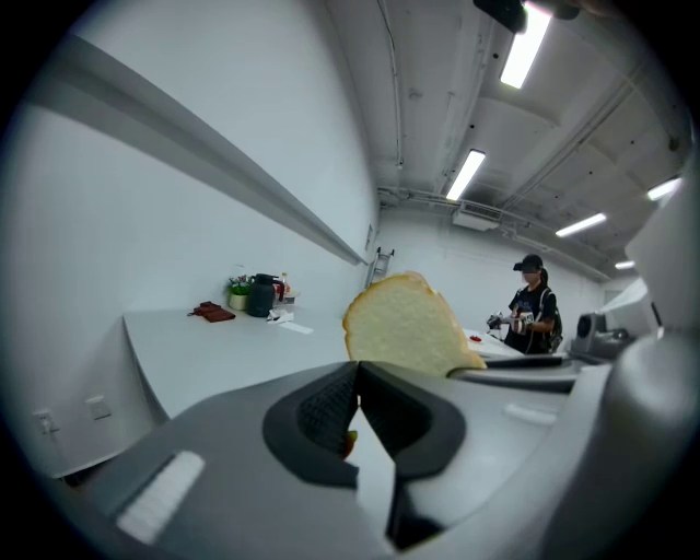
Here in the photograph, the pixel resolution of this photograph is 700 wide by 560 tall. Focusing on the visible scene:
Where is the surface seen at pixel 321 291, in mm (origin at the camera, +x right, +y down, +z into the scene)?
(-374, 135, 1954)

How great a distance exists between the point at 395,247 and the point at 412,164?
6.266ft

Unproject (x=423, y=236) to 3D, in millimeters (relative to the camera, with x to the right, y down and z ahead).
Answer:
(1741, -1060, 3760)

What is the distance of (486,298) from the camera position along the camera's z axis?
10.770ft

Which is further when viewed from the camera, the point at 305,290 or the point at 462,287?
the point at 462,287

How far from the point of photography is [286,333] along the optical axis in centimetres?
66.3

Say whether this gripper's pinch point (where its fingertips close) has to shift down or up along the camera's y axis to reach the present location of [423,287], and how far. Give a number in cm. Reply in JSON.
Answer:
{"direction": "up", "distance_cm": 4.8}

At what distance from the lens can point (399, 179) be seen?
3.008 meters

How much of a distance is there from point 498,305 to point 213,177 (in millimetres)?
5021

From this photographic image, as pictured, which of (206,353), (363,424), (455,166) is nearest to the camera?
(363,424)

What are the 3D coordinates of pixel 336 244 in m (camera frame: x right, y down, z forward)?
(-0.210, -0.475, 2.142)

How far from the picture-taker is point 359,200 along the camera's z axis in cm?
220.4

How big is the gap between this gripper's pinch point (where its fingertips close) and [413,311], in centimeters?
5.3

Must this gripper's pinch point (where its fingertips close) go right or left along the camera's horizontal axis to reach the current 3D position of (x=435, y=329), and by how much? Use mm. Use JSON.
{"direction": "right", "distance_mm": 55}

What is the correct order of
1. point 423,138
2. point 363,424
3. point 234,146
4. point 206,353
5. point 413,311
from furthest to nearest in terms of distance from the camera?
point 423,138, point 234,146, point 206,353, point 363,424, point 413,311

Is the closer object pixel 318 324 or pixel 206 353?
pixel 206 353

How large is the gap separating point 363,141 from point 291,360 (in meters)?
2.544

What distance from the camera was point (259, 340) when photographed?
1.751 ft

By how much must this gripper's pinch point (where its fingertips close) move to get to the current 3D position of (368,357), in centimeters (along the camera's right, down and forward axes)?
(0.6, 1.3, 2.4)

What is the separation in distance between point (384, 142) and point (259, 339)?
2.737 metres

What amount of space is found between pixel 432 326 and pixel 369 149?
2.862 m

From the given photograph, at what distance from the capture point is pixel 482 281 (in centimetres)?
333.0

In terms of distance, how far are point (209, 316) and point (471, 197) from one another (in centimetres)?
436.6

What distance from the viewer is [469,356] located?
3.78 inches

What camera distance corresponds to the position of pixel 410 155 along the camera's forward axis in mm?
2269

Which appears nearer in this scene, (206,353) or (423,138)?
(206,353)

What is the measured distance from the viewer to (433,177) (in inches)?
104.42
